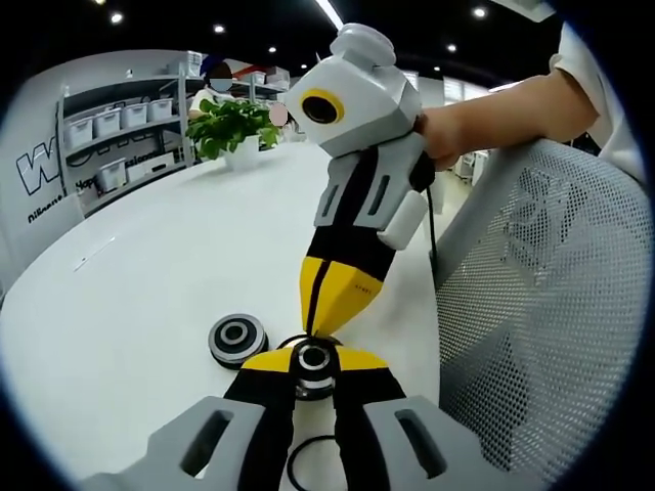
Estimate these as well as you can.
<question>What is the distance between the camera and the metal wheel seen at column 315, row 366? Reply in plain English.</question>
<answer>Depth: 11.8 cm.</answer>
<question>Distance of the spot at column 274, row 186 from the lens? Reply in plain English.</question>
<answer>Somewhere near 50.5 cm.</answer>
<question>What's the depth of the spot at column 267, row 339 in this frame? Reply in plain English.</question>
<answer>Its depth is about 14.8 cm.</answer>
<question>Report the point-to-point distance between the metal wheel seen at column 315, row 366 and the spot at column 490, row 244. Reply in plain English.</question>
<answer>It's about 19.1 cm.</answer>
